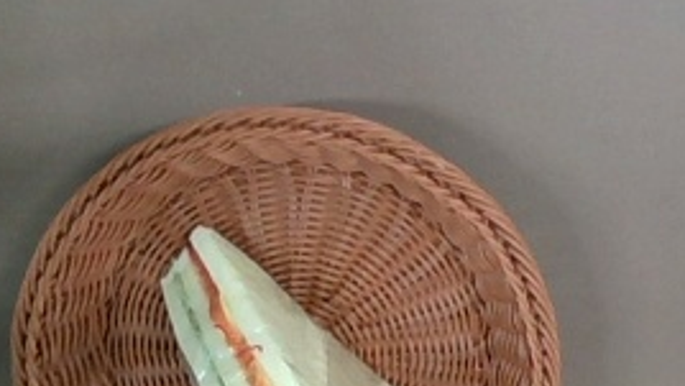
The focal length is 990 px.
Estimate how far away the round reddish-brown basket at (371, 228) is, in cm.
52.4
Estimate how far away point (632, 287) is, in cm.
58.3
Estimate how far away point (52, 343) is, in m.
0.533
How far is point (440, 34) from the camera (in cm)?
54.6
